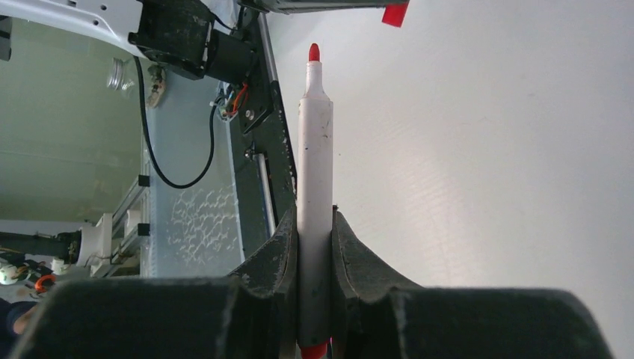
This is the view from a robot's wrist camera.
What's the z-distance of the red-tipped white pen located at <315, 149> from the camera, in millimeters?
About 109 mm.
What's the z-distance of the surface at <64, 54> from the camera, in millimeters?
About 1178 mm.
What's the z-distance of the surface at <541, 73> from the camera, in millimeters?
About 202 mm.
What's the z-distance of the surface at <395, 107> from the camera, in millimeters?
About 281 mm.
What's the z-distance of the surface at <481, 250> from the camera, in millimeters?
About 215 mm.
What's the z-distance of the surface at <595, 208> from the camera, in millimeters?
About 175 mm.
